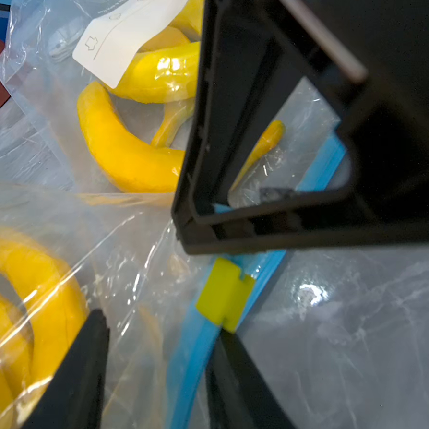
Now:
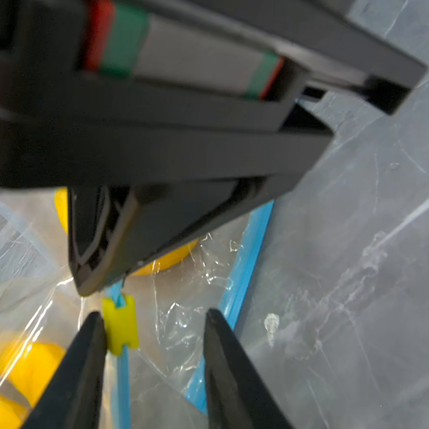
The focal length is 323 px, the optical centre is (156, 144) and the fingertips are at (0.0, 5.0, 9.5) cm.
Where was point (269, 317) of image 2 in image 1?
[305, 288]
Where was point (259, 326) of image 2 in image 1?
[291, 295]
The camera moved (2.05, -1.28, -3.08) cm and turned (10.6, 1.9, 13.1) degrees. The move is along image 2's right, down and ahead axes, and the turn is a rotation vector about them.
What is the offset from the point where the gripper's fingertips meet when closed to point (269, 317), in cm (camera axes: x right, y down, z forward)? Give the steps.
Match in image 1: (305, 288)
Lens distortion: small
Corrected for the turn = (305, 288) rotated by (-10.6, -1.9, -13.1) degrees = (344, 322)
Disparity in x = 344 - 269 = 75 px
Pixels from centre = 344 - 156 = 188 px
Depth = (focal length · move right - pixels from centre · move ahead) / disparity = (323 · 2.05 - 188 · (-3.08)) / 75 = (662.15 - (-579.04)) / 75 = 1241.19 / 75 = 16.5 cm
Right of the camera ≈ 5.8 cm
Down from the camera ≈ 8.3 cm
From the fingertips = (right, down, depth) - fingertips = (5.8, 8.3, 16.5) - (0.0, 5.0, 9.5) = (5.8, 3.3, 7.0) cm
Between the fingers? no
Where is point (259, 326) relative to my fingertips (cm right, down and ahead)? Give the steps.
Match in image 1: (291, 295)
Lens distortion: small
Corrected for the turn = (291, 295) rotated by (-10.6, -1.9, -13.1) degrees = (332, 334)
Disparity in x = 332 - 259 = 73 px
Pixels from centre = 332 - 156 = 176 px
Depth = (focal length · move right - pixels from centre · move ahead) / disparity = (323 · 2.05 - 176 · (-3.08)) / 73 = (662.15 - (-542.08)) / 73 = 1204.23 / 73 = 16.5 cm
Right of the camera ≈ 5.3 cm
Down from the camera ≈ 8.8 cm
From the fingertips = (right, down, depth) - fingertips = (5.3, 8.8, 16.5) - (0.0, 5.0, 9.5) = (5.3, 3.8, 7.0) cm
Between the fingers? no
